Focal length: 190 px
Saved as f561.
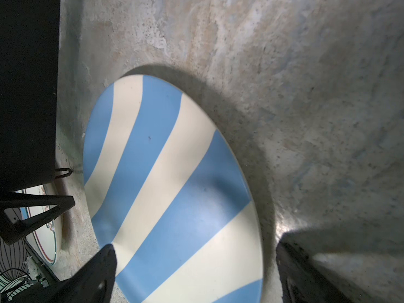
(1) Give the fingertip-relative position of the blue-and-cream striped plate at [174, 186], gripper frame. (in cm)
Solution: 1.3 centimeters to the left, 0.8 centimeters up, 4.2 centimeters forward.
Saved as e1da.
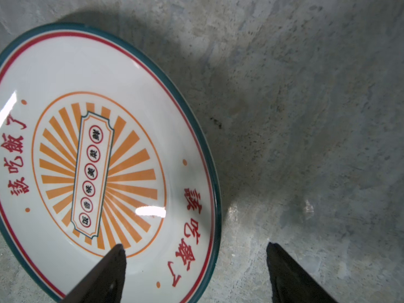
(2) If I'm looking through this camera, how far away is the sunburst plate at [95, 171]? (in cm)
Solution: Roughly 14.3 centimeters.
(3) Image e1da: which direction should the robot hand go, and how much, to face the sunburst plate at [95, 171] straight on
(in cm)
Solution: 7.5 centimeters to the left, 0.8 centimeters up.
